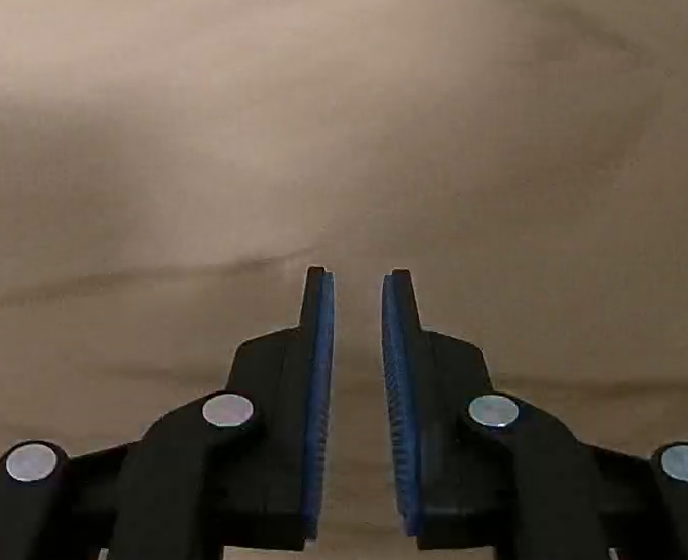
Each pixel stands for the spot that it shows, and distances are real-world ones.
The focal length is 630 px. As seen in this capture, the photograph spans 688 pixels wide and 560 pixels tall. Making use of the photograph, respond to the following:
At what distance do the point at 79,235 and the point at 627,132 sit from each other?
169mm

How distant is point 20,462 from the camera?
0.213 ft

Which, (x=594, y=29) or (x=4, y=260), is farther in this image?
(x=594, y=29)

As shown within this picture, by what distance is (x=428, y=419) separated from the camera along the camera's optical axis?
0.256ft

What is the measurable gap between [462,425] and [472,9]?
0.519 feet

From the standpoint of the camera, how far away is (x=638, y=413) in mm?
168

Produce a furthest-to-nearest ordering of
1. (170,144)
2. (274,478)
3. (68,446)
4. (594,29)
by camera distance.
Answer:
(594,29), (170,144), (68,446), (274,478)

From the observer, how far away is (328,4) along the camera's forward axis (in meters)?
0.185

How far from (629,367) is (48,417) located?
159mm

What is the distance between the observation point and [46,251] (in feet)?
0.519

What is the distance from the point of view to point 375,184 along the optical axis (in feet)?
0.581

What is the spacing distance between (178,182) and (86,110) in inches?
1.41

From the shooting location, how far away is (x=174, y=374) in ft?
0.517

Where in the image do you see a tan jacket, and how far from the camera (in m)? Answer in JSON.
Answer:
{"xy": [250, 86], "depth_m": 0.178}

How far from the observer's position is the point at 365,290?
0.554 ft

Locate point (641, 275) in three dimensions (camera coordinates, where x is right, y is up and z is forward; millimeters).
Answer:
(89, -2, 176)

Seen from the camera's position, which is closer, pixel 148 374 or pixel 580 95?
pixel 148 374

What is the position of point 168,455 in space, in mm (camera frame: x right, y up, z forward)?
(-19, -21, 68)
